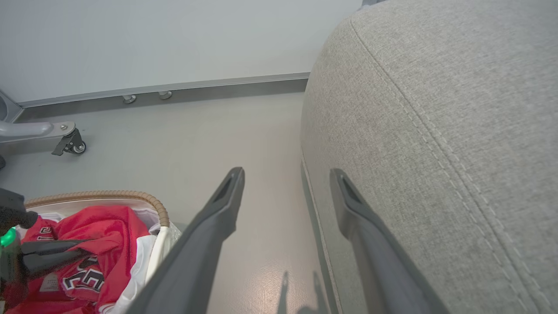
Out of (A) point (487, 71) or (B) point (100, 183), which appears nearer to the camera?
(A) point (487, 71)

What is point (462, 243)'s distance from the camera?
0.106 m

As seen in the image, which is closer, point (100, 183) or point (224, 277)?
point (224, 277)

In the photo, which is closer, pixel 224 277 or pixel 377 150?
pixel 377 150

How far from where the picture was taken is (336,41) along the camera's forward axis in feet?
0.780

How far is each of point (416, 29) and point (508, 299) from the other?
0.639 ft

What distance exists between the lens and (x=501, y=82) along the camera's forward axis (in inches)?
4.97

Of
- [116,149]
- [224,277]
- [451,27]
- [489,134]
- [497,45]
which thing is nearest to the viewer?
[489,134]

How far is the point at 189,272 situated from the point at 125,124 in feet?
2.282

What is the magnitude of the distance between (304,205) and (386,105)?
0.320 m

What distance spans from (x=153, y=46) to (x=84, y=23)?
0.138 m

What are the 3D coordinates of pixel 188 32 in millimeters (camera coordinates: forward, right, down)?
(474, -203, -280)

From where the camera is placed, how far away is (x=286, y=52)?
21.13 inches

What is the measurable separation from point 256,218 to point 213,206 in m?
0.370

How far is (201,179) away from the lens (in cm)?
49.0

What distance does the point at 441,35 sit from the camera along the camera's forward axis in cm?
16.3

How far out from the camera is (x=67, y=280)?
0.825ft

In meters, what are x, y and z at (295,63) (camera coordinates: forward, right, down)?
(0.565, 0.045, -0.248)

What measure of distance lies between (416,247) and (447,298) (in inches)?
1.06

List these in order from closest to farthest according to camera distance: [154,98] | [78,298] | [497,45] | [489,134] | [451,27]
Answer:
[489,134]
[497,45]
[451,27]
[78,298]
[154,98]

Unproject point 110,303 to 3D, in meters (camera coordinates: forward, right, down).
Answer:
(0.237, -0.196, 0.171)

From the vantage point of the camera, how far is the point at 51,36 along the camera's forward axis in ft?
1.440

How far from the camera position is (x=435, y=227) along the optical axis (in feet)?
0.383
